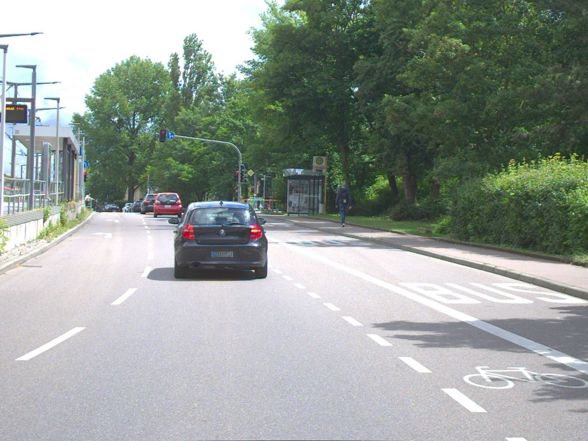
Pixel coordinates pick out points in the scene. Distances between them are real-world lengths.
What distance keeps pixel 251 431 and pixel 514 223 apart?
25.4 m

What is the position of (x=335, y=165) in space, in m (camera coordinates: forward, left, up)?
(72.41, -2.38, 3.12)

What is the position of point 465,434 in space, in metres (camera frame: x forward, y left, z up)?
(8.25, -1.12, -1.39)

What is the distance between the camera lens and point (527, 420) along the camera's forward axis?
8779 mm

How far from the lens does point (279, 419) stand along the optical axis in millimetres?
8648

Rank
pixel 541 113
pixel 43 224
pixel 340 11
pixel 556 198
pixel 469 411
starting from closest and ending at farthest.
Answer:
pixel 469 411 → pixel 556 198 → pixel 43 224 → pixel 541 113 → pixel 340 11

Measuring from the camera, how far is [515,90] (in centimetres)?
4232

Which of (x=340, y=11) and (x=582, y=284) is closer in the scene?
(x=582, y=284)

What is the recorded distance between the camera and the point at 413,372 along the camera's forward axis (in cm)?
1118

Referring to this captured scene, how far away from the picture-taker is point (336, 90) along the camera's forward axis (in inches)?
2660

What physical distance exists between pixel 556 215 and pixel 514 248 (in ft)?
10.2

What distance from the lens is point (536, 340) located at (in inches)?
548

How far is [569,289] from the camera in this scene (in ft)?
67.4

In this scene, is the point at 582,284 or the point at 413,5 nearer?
the point at 582,284

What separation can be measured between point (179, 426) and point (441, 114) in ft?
102

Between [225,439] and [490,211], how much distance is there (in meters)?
28.1

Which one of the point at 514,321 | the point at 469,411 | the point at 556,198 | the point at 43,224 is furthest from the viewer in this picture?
the point at 43,224

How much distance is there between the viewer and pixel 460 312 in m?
17.0

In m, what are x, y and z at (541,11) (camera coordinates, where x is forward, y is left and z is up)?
(40.04, -7.88, 6.60)

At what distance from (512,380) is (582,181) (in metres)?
18.4

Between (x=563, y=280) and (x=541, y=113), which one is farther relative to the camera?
(x=541, y=113)

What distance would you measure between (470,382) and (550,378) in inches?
30.2

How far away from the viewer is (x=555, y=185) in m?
29.6
